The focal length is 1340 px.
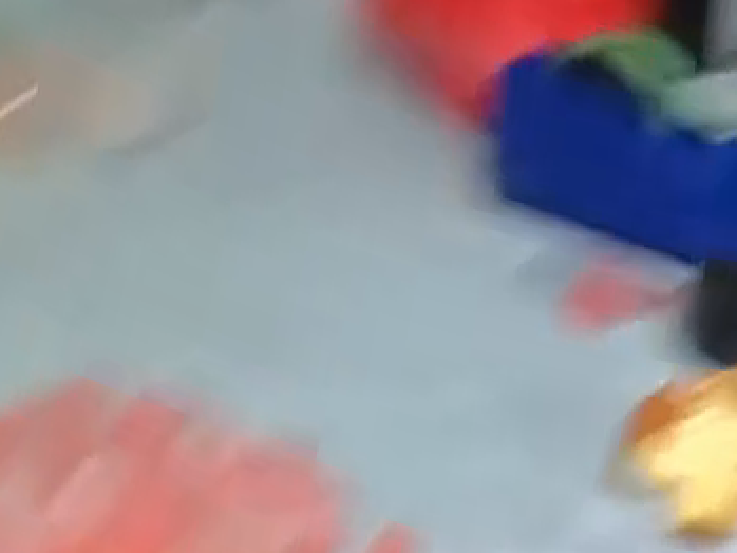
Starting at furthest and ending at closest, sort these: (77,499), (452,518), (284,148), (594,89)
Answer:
(284,148) > (594,89) > (452,518) > (77,499)

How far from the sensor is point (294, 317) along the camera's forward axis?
2.895ft

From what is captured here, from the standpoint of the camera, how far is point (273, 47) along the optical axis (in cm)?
111.9

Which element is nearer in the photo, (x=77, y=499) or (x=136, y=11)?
(x=77, y=499)

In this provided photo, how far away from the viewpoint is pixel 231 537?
0.62 m

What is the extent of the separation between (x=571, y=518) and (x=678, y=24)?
23.87 inches

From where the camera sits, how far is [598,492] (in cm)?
69.2

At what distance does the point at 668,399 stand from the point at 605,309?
0.458 feet

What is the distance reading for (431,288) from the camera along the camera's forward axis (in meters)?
0.87

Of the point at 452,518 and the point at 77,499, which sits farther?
the point at 452,518

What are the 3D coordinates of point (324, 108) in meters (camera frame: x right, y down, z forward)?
(-0.034, -0.133, 1.084)

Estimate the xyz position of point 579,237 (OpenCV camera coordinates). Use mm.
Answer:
(138, -26, 871)

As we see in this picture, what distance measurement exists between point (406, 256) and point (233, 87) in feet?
1.00

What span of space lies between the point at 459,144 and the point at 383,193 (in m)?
0.07

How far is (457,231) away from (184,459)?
0.994 ft

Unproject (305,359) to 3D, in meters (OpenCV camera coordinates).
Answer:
(-0.039, 0.053, 0.855)

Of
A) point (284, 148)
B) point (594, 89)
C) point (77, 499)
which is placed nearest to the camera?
point (77, 499)

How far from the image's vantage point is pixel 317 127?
1.08 m

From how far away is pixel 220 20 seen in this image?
111.3cm

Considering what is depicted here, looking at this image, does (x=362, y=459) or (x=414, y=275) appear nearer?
(x=362, y=459)

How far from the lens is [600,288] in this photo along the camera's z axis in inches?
31.67

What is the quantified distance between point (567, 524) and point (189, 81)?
1.925ft

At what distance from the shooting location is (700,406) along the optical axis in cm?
66.6
